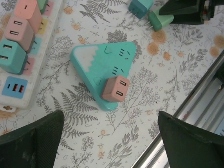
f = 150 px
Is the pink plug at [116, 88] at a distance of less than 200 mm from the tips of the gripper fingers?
Yes
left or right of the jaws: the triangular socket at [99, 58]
Left
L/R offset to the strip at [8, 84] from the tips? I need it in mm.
Left by 174 mm
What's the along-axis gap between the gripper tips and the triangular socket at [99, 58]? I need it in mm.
Approx. 154 mm
